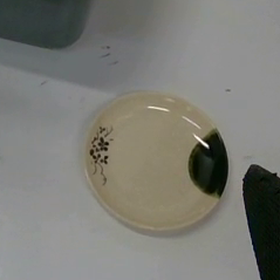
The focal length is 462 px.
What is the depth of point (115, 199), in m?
0.451
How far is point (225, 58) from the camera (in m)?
0.559
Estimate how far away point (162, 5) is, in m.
0.580
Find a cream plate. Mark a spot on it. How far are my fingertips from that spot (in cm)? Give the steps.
Where the fingertips would meet: pixel (108, 174), depth ≈ 14.9 cm
Cream plate: pixel (153, 161), depth ≈ 47.5 cm
Ahead = object depth − fingertip depth = 47.5 − 14.9 = 32.6 cm
Right of the fingertips ≈ 3.4 cm
Down from the fingertips ≈ 2.8 cm
Total distance = √(ahead² + right² + down²) = √(32.6² + 3.4² + 2.8²) = 32.9 cm
